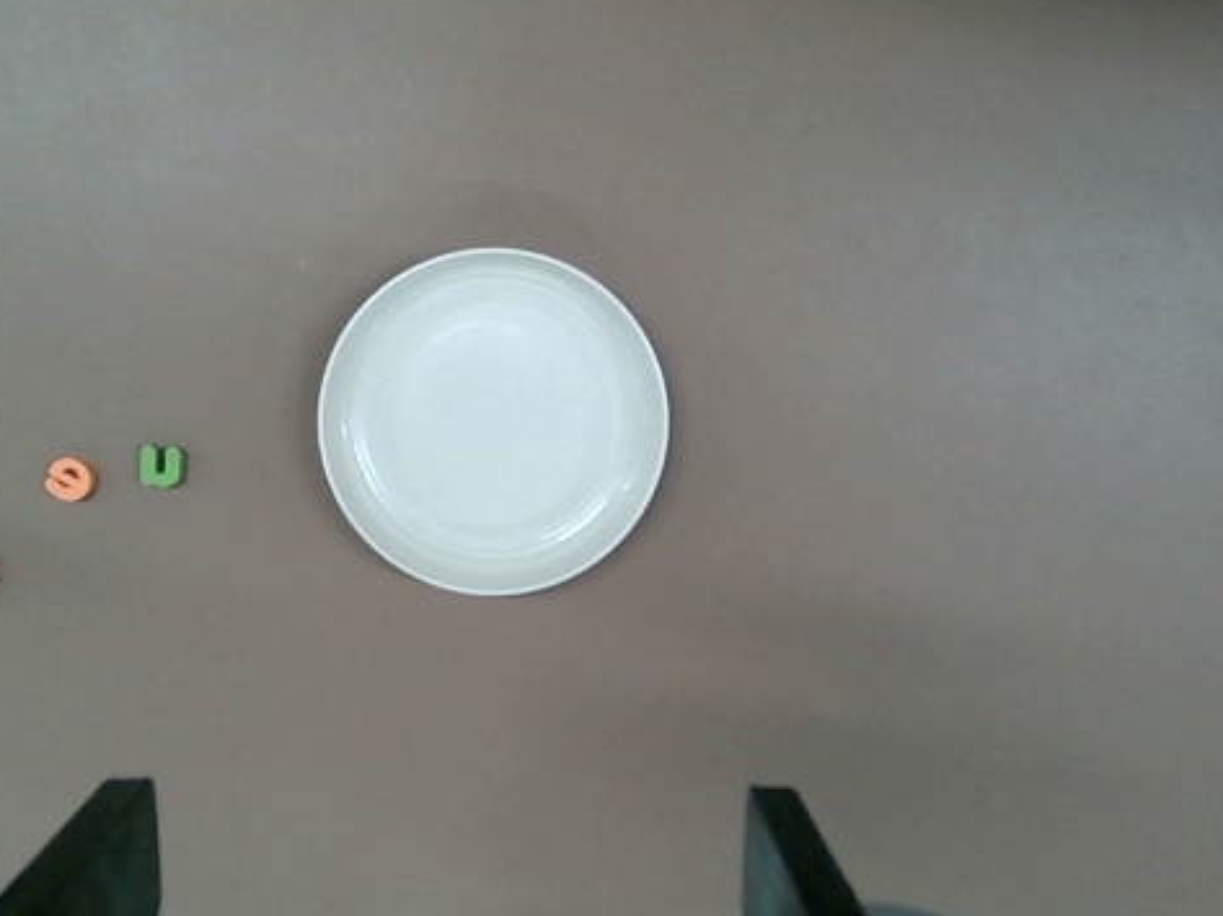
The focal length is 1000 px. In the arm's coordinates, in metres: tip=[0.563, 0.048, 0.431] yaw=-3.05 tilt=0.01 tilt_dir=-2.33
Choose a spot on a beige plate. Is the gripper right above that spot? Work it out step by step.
Beige plate: pixel (495, 423)
Going straight down, the gripper lands at: (497, 464)
Offset right in the picture ~ -0.001 m
Offset up in the picture ~ 0.024 m
Picture right, in the arm's axes = (cos(yaw), sin(yaw)) = (cos(-3.05), sin(-3.05)) = (-0.996, -0.091)
Picture up, in the arm's axes = (-sin(yaw), cos(yaw)) = (0.091, -0.996)
Move = offset right * picture right + offset up * picture up = -0.001 * (-0.996, -0.091) + 0.024 * (0.091, -0.996) = (0.003, -0.024) m
New position = tip + move = (0.563, 0.048) + (0.003, -0.024) = (0.566, 0.024) m
Distance to move = sqrt(0.003**2 + (-0.024)**2) = 0.024 m
Lined up (within 0.02 m)? 0.024 >= 0.02, so no
